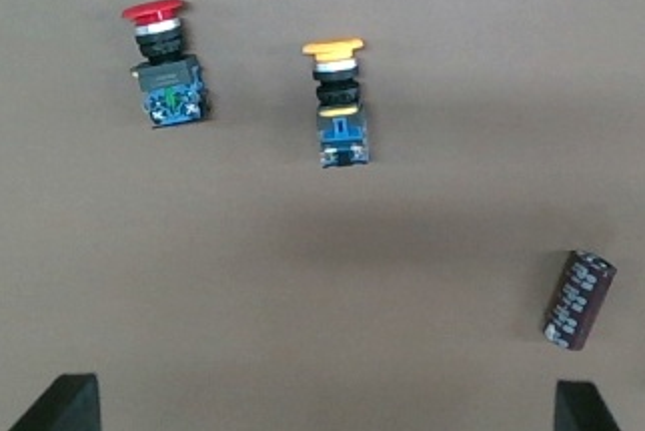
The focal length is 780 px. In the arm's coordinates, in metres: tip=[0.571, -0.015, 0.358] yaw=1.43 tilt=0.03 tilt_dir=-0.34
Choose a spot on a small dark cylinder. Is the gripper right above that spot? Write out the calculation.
Small dark cylinder: pixel (581, 297)
Going straight down, the gripper lands at: (366, 134)
Offset right in the picture ≈ 0.141 m
Offset up in the picture ≈ -0.113 m
Picture right, in the arm's axes = (cos(yaw), sin(yaw)) = (cos(1.43), sin(1.43)) = (0.140, 0.990)
Picture up, in the arm's axes = (-sin(yaw), cos(yaw)) = (-0.990, 0.140)
Move = offset right × picture right + offset up × picture up = 0.141 × (0.140, 0.990) + (-0.113) × (-0.990, 0.140) = (0.132, 0.124) m
Target = tip + move = (0.571, -0.015) + (0.132, 0.124) = (0.703, 0.109) m
Distance to move = √(0.132² + 0.124²) = 0.181 m
Lined up (within 0.02 m)? 0.181 ≥ 0.02, so no
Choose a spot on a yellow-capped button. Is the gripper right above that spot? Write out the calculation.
Yellow-capped button: pixel (335, 103)
Going straight down, the gripper lands at: (366, 134)
Offset right in the picture ≈ -0.019 m
Offset up in the picture ≈ 0.020 m
Picture right, in the arm's axes = (cos(yaw), sin(yaw)) = (cos(1.43), sin(1.43)) = (0.140, 0.990)
Picture up, in the arm's axes = (-sin(yaw), cos(yaw)) = (-0.990, 0.140)
Move = offset right × picture right + offset up × picture up = -0.019 × (0.140, 0.990) + 0.020 × (-0.990, 0.140) = (-0.022, -0.016) m
Target = tip + move = (0.571, -0.015) + (-0.022, -0.016) = (0.549, -0.031) m
Distance to move = √((-0.022)² + (-0.016)²) = 0.027 m
Lined up (within 0.02 m)? 0.027 ≥ 0.02, so no
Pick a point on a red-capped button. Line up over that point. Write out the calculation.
Red-capped button: pixel (159, 65)
Going straight down, the gripper lands at: (366, 134)
Offset right in the picture ≈ -0.130 m
Offset up in the picture ≈ 0.045 m
Picture right, in the arm's axes = (cos(yaw), sin(yaw)) = (cos(1.43), sin(1.43)) = (0.140, 0.990)
Picture up, in the arm's axes = (-sin(yaw), cos(yaw)) = (-0.990, 0.140)
Move = offset right × picture right + offset up × picture up = -0.130 × (0.140, 0.990) + 0.045 × (-0.990, 0.140) = (-0.063, -0.122) m
Target = tip + move = (0.571, -0.015) + (-0.063, -0.122) = (0.508, -0.137) m
Distance to move = √((-0.063)² + (-0.122)²) = 0.137 m
Lined up before the move (within 0.02 m)? 0.137 ≥ 0.02, so no
